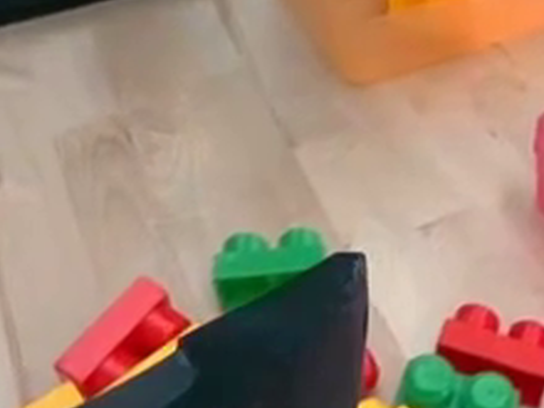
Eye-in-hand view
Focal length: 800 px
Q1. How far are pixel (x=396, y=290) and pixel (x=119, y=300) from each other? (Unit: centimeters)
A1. ~15.4 cm

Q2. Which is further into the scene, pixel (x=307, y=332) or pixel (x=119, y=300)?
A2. Pixel (x=119, y=300)

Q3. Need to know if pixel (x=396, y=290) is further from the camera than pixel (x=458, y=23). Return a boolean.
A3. False

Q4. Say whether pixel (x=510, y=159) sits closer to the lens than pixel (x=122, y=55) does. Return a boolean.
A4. True

